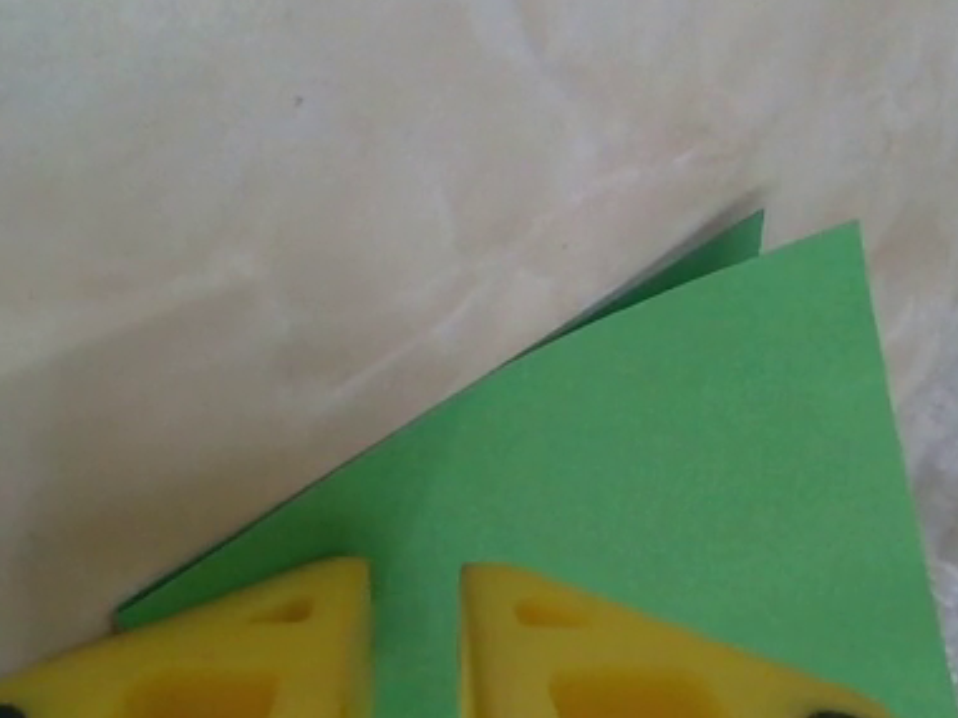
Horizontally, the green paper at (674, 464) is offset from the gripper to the right.
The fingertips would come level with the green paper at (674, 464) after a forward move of 3.0cm.
